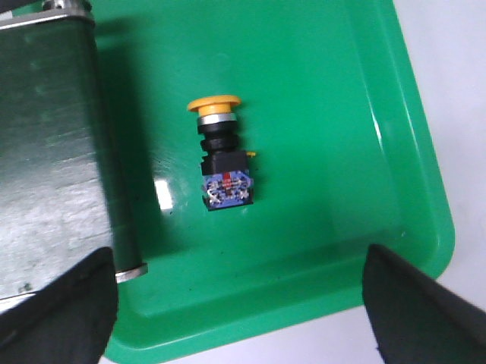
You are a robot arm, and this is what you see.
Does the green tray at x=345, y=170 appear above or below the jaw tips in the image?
above
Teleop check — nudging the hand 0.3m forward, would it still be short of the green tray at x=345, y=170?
no
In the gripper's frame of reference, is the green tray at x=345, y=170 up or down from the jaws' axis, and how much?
0.030m down
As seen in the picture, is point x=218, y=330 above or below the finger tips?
below
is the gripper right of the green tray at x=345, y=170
no
